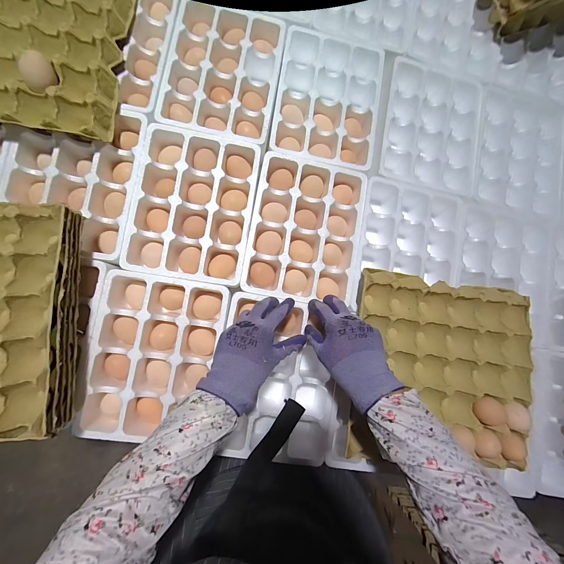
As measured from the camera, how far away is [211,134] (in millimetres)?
443

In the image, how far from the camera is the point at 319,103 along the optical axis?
1.625ft

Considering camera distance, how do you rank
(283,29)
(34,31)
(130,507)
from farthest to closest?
(283,29) > (34,31) > (130,507)

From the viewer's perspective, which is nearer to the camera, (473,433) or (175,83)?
(473,433)

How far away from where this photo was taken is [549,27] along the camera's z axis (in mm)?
555

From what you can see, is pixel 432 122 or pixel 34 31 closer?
pixel 34 31

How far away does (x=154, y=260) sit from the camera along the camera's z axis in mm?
444

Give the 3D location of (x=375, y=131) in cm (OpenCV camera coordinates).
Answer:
(16.9, -27.3, 48.6)

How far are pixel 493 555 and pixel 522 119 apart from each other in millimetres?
698

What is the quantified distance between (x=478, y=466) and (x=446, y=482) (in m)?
0.05

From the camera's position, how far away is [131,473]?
0.26 meters

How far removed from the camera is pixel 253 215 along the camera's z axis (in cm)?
43.8

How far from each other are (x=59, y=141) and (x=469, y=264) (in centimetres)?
72.0

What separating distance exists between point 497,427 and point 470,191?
40.4cm

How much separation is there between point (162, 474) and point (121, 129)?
49.7 centimetres

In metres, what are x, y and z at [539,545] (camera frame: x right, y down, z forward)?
(0.223, 0.228, 0.232)

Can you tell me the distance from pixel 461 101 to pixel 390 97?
0.15 metres

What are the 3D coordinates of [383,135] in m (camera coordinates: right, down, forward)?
(0.183, -0.264, 0.484)

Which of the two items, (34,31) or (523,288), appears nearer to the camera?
(34,31)

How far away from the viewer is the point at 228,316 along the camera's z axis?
420 mm

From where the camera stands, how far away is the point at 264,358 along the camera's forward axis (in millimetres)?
327

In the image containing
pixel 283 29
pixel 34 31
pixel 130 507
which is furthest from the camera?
pixel 283 29

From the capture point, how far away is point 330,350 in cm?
33.7
